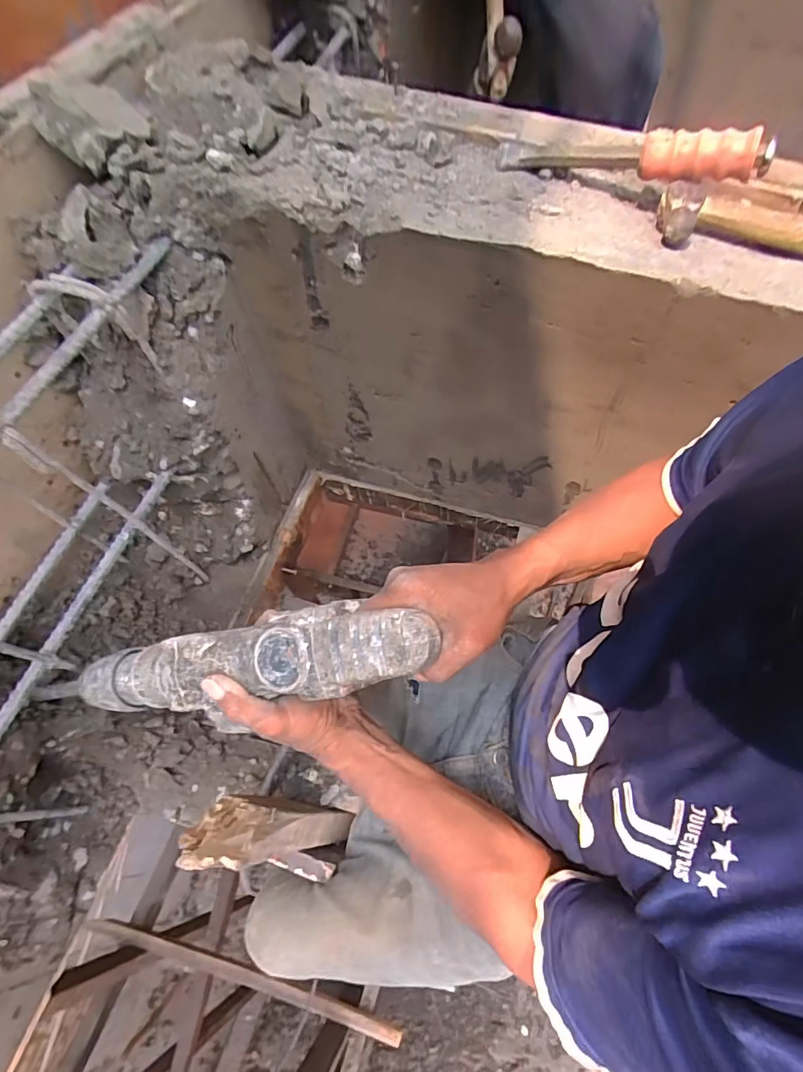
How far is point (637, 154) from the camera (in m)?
0.415
